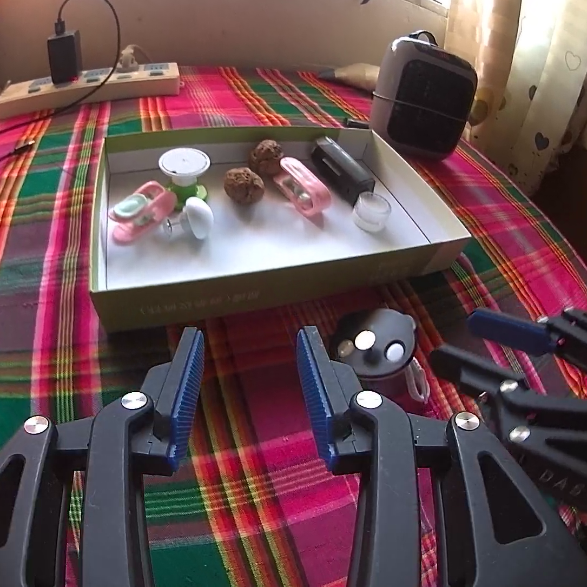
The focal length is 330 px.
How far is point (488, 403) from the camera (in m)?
0.11
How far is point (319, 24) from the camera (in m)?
0.49
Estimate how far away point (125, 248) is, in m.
0.20
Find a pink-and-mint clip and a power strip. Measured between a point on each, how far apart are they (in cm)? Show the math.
Pink-and-mint clip: pixel (151, 204), depth ~ 19.8 cm
Power strip: pixel (154, 80), depth ~ 35.9 cm
Difference in the image plane ~ 18.9 cm
Depth difference = 35.9 - 19.8 = 16.1 cm
Distance = sqrt(difference in the image plane**2 + depth difference**2) = sqrt(18.9**2 + 16.1**2) = 24.8 cm
